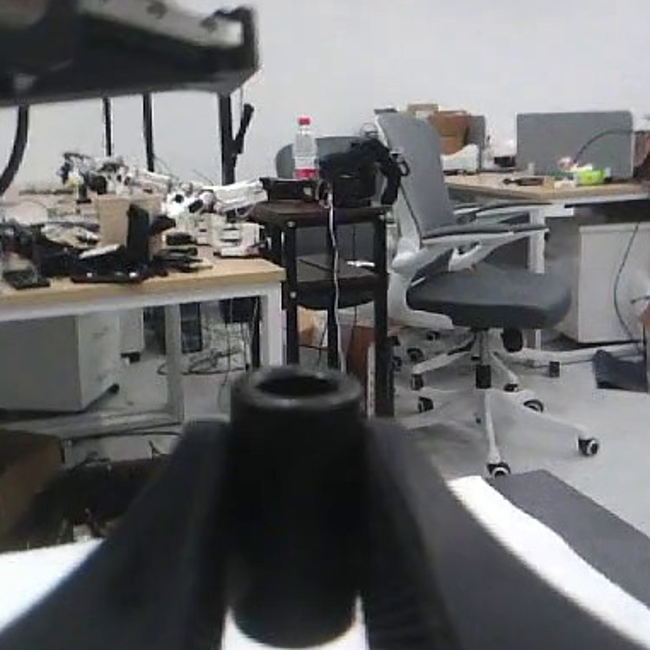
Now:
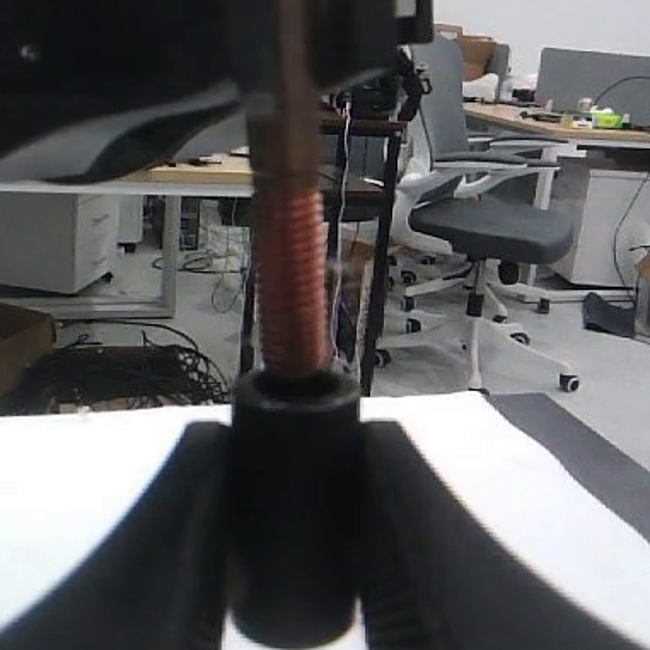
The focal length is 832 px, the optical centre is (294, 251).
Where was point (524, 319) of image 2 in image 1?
[536, 385]
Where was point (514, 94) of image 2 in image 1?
[495, 162]
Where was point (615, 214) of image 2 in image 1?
[611, 268]
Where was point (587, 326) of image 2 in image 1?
[600, 385]
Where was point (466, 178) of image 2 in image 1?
[458, 250]
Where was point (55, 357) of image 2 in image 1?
[65, 478]
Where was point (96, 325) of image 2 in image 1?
[104, 440]
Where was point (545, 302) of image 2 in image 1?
[554, 365]
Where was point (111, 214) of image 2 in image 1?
[112, 326]
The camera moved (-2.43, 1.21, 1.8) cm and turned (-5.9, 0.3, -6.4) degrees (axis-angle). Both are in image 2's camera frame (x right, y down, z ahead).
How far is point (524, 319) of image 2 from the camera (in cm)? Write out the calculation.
Match in image 1: (536, 385)
Lens distortion: small
Corrected for the turn = (536, 385) rotated by (5.9, -0.3, 6.4) degrees = (517, 324)
Disparity in x = 517 - 524 = -7 px, too small to triangulate
Depth by eye ~ 328.6 cm
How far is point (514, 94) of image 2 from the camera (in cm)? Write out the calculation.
Match in image 1: (495, 162)
Lens distortion: small
Corrected for the turn = (495, 162) rotated by (5.9, -0.3, 6.4) degrees = (507, 98)
Disparity in x = 507 - 514 = -7 px, too small to triangulate
Depth by eye ~ 453.4 cm
